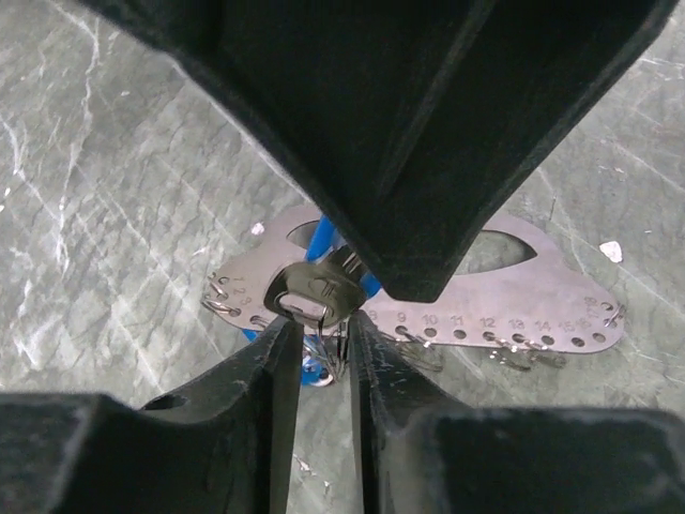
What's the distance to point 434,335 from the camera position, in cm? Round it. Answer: 19 cm
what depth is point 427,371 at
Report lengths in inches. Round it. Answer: 7 in
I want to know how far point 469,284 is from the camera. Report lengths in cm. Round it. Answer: 20 cm
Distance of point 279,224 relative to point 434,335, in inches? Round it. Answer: 3 in
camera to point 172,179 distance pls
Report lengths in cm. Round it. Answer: 24 cm
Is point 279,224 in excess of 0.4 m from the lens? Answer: No
